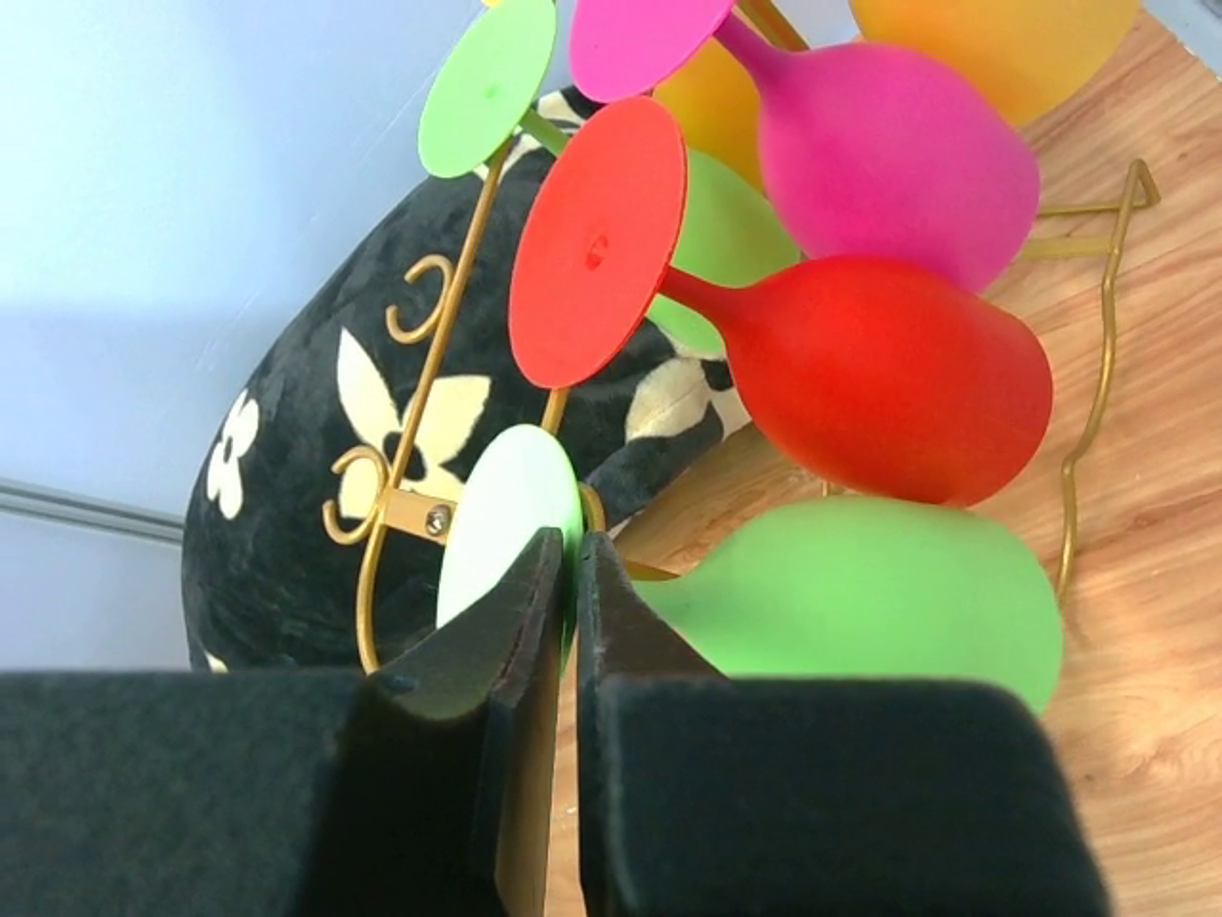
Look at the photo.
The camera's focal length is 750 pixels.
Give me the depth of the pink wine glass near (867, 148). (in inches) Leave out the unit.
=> 8.7
